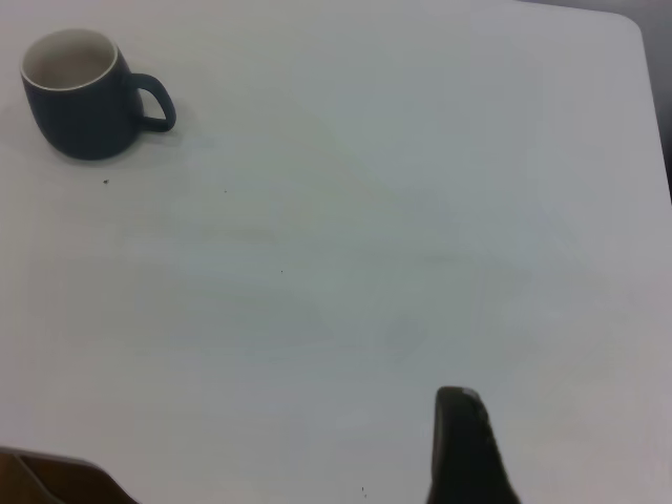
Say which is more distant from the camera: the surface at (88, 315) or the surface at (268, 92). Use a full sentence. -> As for the surface at (88, 315) and the surface at (268, 92), the farther away is the surface at (268, 92).
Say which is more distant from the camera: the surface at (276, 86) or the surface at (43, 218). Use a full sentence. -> As for the surface at (276, 86) and the surface at (43, 218), the farther away is the surface at (276, 86).
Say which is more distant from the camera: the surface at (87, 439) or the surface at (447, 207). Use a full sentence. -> As for the surface at (87, 439) and the surface at (447, 207), the farther away is the surface at (447, 207).
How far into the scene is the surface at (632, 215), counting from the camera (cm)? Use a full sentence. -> The surface at (632, 215) lies at roughly 57.1cm from the camera.
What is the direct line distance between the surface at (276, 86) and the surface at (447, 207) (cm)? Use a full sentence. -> As the crow flies, the surface at (276, 86) to the surface at (447, 207) is 21.8cm.
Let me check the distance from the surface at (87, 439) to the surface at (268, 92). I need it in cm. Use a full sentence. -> The 3D distance between the surface at (87, 439) and the surface at (268, 92) comes to 36.5cm.
